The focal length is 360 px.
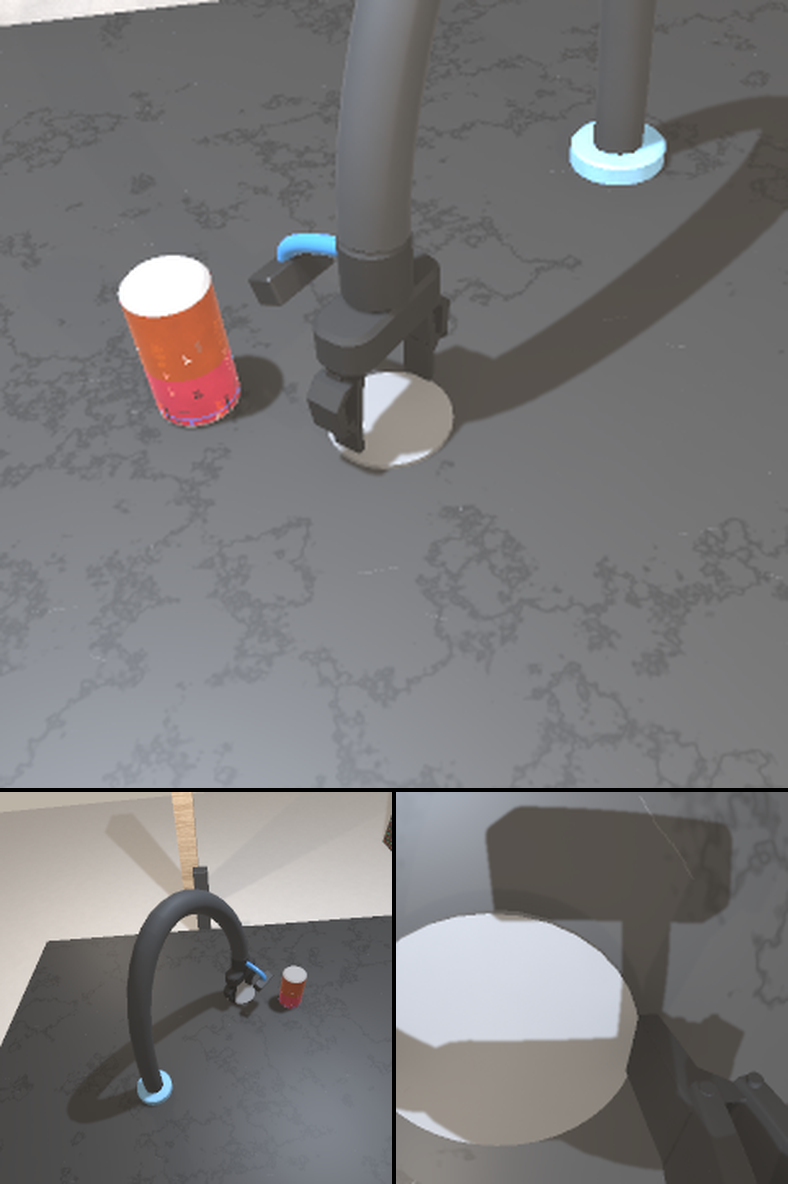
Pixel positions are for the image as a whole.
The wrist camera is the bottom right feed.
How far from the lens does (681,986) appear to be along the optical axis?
0.120 meters

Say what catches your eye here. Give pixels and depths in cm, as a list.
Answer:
- coaster [496,1027]: 10.8 cm

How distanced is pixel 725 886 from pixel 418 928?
9.3 centimetres

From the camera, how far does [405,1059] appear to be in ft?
0.352

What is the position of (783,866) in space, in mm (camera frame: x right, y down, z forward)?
(67, -38, 108)

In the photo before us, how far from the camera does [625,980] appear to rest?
114mm

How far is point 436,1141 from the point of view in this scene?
0.135 metres

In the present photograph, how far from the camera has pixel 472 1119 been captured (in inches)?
4.95

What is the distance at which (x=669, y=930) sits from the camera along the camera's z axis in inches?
4.28

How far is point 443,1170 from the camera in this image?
147 mm

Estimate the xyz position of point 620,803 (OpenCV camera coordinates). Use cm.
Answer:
(1.0, -4.8, 8.8)

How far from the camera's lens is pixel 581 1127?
0.473ft
